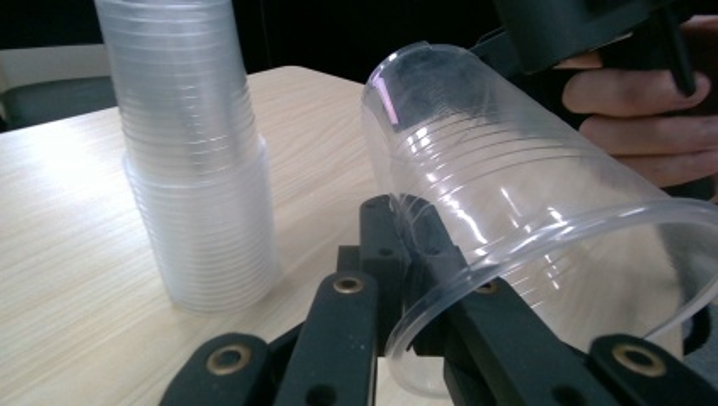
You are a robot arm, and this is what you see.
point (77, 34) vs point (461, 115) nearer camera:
Point (461, 115).
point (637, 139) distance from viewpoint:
6.0 in.
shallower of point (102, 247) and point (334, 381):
Point (334, 381).
